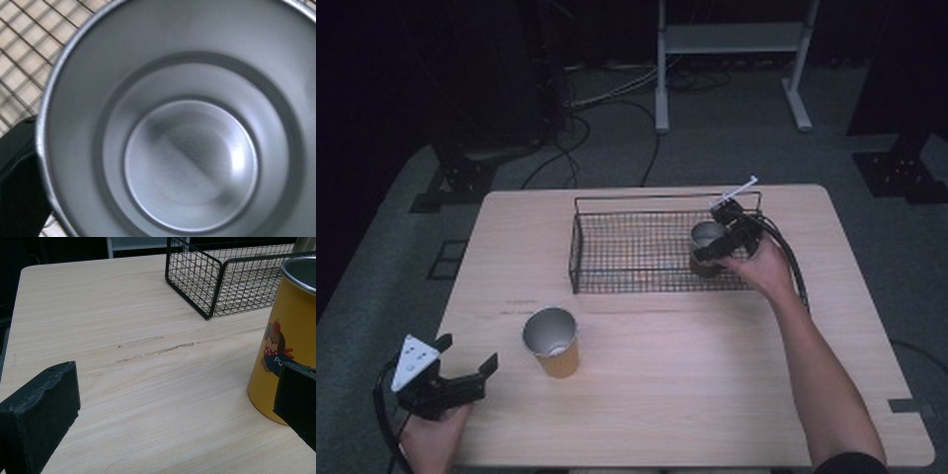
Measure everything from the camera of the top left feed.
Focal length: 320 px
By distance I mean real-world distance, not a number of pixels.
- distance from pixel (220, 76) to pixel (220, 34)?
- 14 mm
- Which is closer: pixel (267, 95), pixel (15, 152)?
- pixel (15, 152)
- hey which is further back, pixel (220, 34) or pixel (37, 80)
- pixel (37, 80)
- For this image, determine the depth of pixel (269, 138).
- 94 mm
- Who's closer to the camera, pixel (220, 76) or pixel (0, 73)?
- pixel (220, 76)
